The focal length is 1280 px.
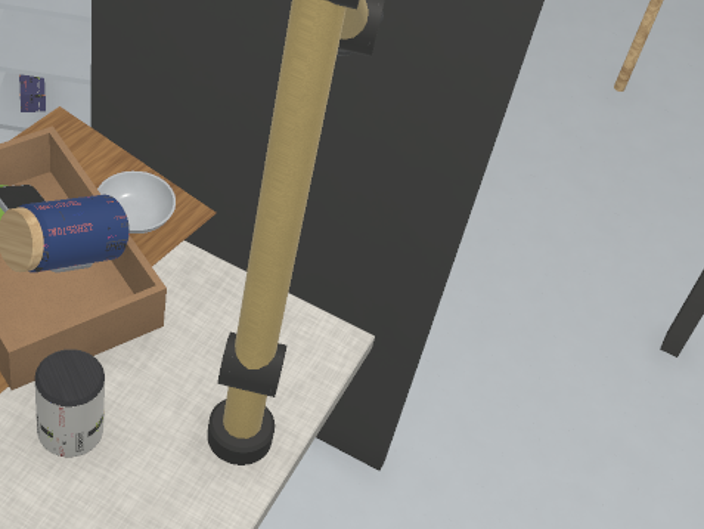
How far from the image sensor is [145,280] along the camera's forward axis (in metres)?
1.520

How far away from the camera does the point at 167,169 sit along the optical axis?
2.070 meters

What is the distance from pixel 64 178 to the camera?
1.641m

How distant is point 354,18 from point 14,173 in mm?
682

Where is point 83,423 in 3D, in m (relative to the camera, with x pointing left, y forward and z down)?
(0.289, 1.369, 0.171)

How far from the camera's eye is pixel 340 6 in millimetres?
1009

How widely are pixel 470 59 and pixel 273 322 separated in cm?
53.9

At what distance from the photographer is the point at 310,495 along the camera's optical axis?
2.311 meters

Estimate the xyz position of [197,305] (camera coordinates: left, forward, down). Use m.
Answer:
(0.192, 1.582, 0.050)

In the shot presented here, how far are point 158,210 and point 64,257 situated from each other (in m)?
0.242

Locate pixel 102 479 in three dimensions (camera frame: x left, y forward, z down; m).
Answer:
(0.276, 1.406, 0.237)

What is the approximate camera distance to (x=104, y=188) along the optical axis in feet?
5.409

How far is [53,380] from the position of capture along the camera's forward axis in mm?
1348

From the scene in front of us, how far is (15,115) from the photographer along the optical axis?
2.777 m

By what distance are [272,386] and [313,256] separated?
72.7cm

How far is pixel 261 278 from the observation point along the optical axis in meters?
1.231
